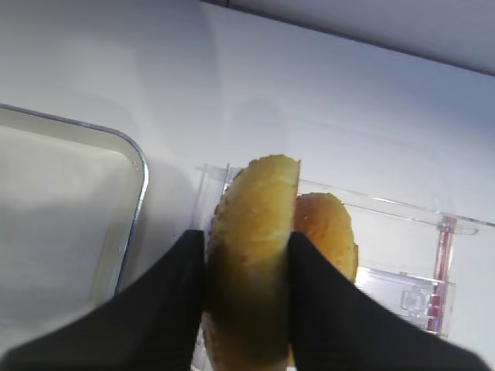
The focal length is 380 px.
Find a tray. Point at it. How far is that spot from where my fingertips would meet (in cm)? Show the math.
Where the fingertips would meet: at (248, 251), depth ≈ 12.2 cm
Tray: at (74, 175), depth ≈ 26.2 cm
Forward = object depth - fingertip depth = 26.2 - 12.2 = 14.0 cm
Right of the fingertips ≈ -12.0 cm
Down from the fingertips ≈ -2.4 cm
Total distance = sqrt(forward^2 + right^2 + down^2) = sqrt(14.0^2 + (-12.0)^2 + (-2.4)^2) = 18.6 cm
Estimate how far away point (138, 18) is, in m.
0.280
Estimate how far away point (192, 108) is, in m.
0.279
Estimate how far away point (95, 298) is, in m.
0.252
